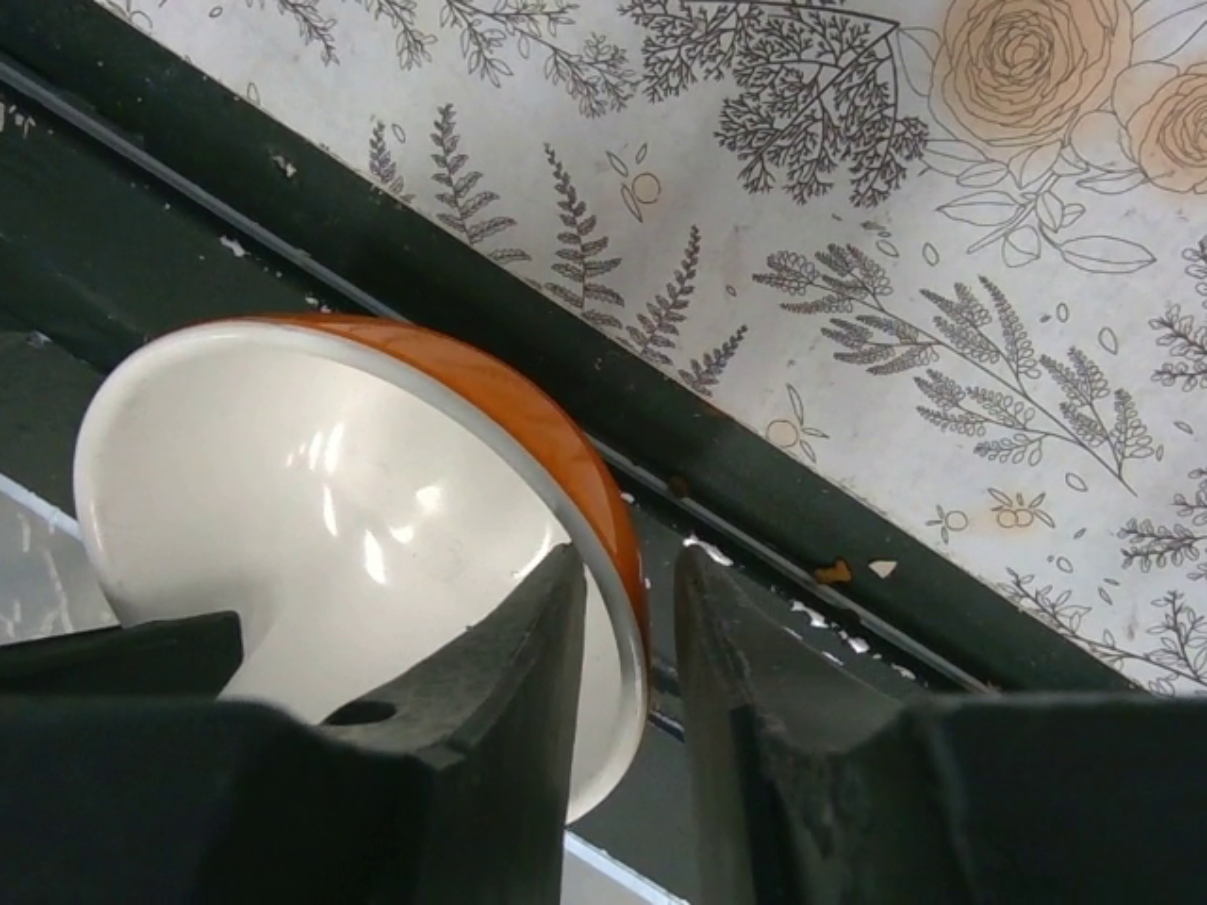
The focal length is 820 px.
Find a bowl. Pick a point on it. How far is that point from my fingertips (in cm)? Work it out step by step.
Where the fingertips would meet: at (627, 562), depth ~ 14.9 cm
Bowl: at (310, 494), depth ~ 18.2 cm
Ahead = object depth - fingertip depth = 18.2 - 14.9 = 3.3 cm
Right of the fingertips ~ -7.1 cm
Down from the fingertips ~ -1.1 cm
Straight-line distance = sqrt(ahead**2 + right**2 + down**2) = sqrt(3.3**2 + (-7.1)**2 + (-1.1)**2) = 7.9 cm
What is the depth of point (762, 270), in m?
0.21
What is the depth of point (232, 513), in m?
0.17
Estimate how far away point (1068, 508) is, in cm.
21.1
